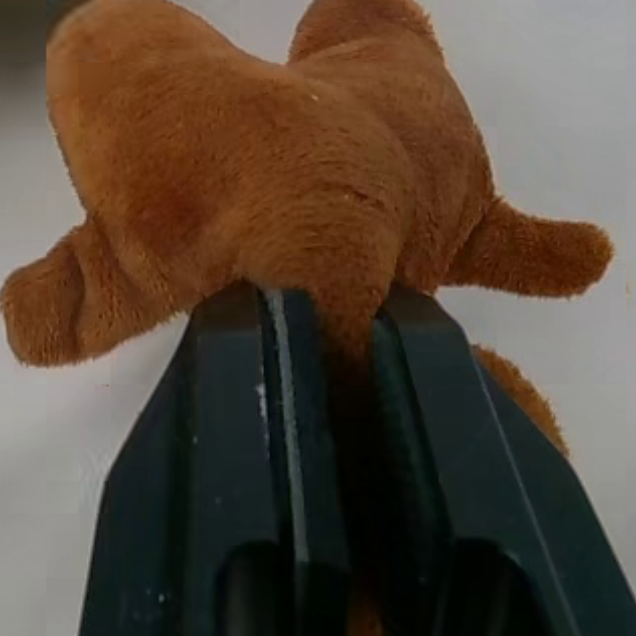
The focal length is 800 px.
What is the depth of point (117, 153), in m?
0.111
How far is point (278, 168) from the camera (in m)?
0.096
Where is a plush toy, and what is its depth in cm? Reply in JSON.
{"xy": [327, 174], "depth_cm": 9.3}
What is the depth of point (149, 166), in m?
0.107
